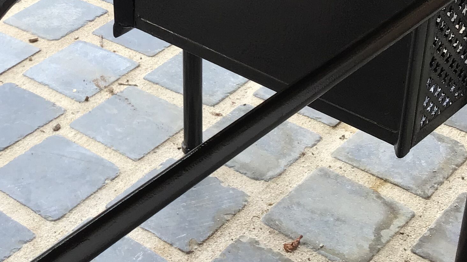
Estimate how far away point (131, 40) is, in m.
1.76
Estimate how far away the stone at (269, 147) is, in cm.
136.9
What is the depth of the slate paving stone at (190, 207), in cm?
133.1
